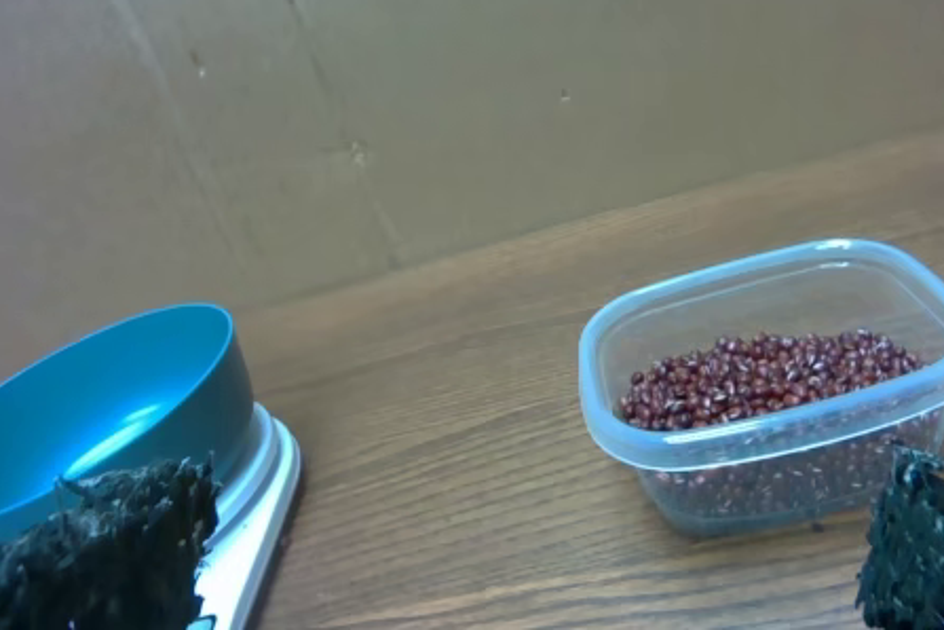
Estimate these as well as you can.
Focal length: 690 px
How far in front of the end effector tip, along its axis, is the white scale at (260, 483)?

Something like 20.8 centimeters.

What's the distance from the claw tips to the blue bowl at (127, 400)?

About 42.8 centimeters straight-line.

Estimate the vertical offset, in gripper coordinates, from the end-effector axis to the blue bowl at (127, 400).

The up/down offset of the blue bowl at (127, 400) from the tool axis, in the gripper's own frame, is 19.4 centimeters down.

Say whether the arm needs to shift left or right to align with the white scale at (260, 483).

Left, that's it.

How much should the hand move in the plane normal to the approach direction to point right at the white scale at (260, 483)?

The gripper should go 15.6 centimeters to the left and 19.7 centimeters down.

